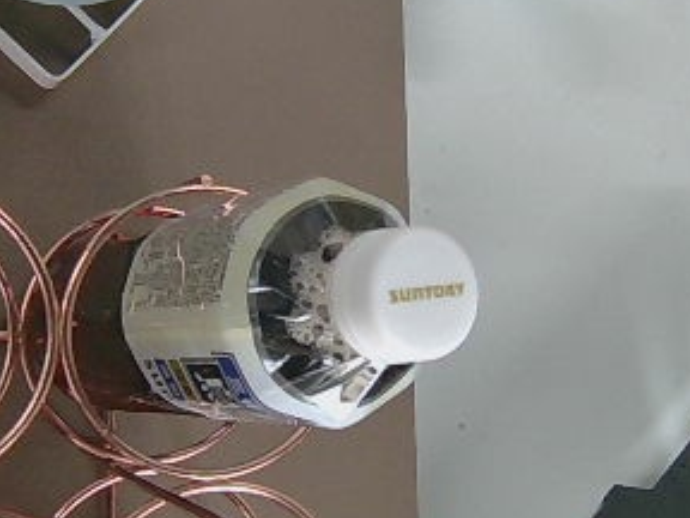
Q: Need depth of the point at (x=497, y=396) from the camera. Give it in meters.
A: around 0.625 m
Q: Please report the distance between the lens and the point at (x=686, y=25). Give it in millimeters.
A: around 714 mm
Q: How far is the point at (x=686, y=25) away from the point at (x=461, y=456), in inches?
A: around 12.6 in
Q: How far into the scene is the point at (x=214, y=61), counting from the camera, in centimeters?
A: around 45.8 cm
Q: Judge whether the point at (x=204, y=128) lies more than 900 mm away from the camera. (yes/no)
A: no
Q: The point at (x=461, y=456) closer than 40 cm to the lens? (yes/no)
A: no
